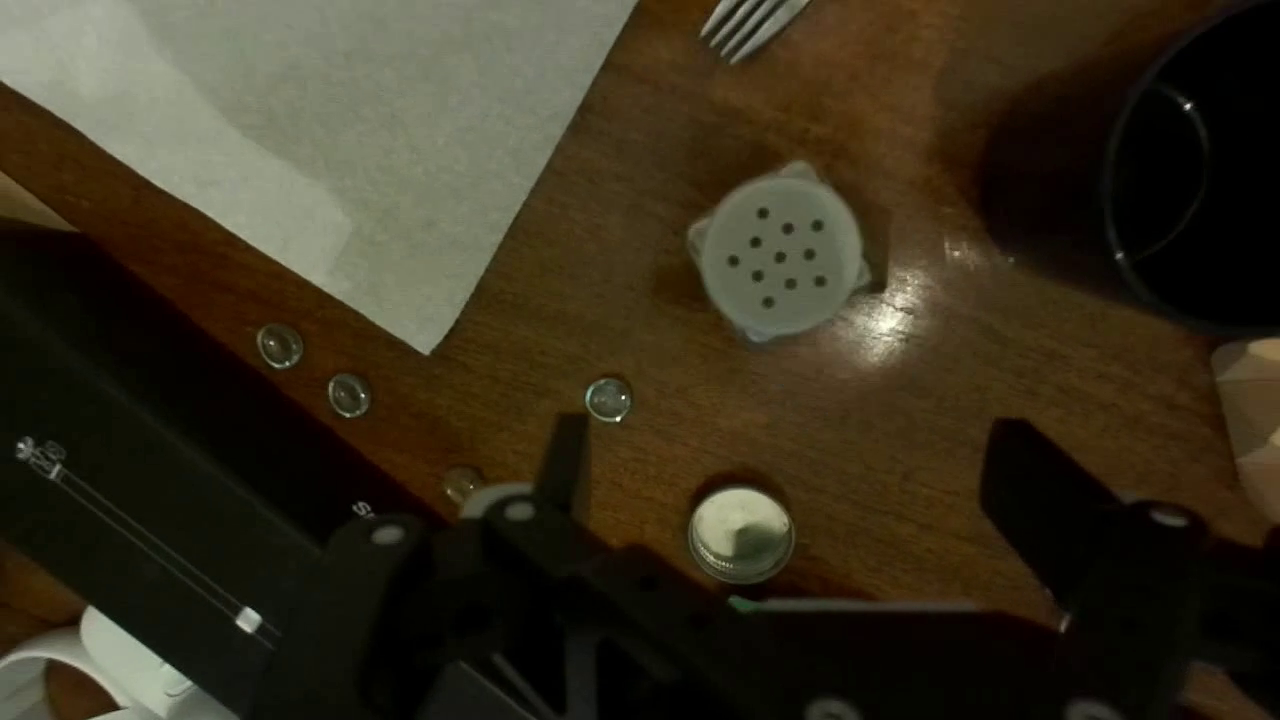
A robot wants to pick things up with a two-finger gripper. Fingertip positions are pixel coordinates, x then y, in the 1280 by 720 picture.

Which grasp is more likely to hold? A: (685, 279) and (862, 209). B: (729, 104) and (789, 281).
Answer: A

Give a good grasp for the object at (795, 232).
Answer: [[683, 308], [870, 187]]

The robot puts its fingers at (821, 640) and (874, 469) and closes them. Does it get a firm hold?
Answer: No

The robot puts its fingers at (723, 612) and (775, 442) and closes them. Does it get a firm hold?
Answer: Yes

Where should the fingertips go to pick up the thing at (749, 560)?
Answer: [[662, 528], [820, 530]]

